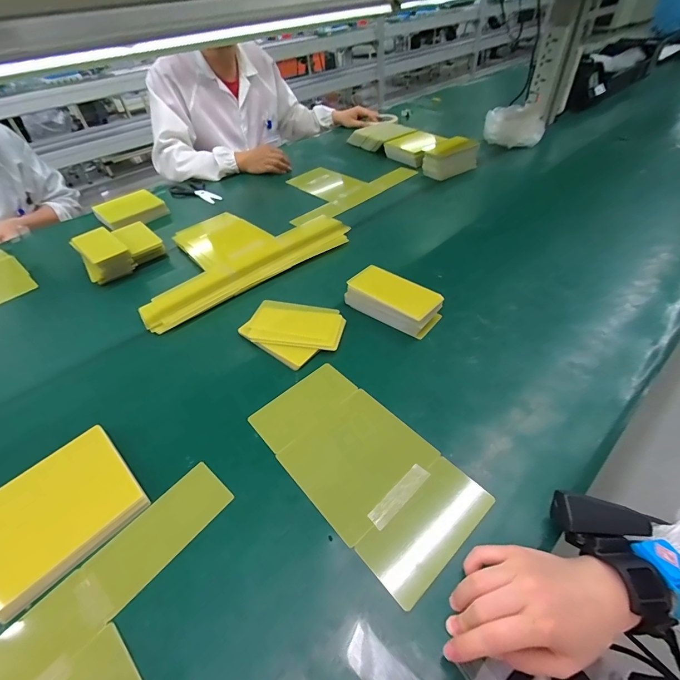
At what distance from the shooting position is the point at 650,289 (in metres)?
0.56

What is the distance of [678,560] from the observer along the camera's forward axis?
0.906 feet

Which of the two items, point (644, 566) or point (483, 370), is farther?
point (483, 370)

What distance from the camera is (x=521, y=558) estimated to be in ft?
0.94

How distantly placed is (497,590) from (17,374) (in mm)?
719

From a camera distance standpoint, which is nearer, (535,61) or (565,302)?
(565,302)

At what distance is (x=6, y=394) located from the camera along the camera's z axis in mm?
524

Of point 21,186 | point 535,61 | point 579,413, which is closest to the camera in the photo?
point 579,413

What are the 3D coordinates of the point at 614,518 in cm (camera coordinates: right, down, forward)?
(24.0, 15.6, 30.2)

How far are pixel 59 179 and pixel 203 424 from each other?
1097 mm

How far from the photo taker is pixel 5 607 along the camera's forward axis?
309 millimetres

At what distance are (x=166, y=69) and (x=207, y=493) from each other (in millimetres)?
1147

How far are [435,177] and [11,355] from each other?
40.15 inches

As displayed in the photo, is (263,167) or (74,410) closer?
(74,410)

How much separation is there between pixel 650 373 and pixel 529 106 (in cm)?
105.8

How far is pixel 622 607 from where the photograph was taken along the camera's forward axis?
0.871ft

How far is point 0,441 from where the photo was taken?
0.47 meters

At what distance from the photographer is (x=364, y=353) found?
0.51 meters

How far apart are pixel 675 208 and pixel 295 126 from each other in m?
1.23

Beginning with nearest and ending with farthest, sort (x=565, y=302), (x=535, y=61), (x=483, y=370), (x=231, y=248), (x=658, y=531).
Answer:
(x=658, y=531)
(x=483, y=370)
(x=565, y=302)
(x=231, y=248)
(x=535, y=61)

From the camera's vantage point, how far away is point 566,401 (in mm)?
426

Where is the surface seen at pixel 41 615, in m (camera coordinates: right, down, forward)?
(-0.270, 0.249, 0.312)

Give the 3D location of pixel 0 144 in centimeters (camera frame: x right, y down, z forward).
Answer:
(-89.1, -51.3, 90.3)
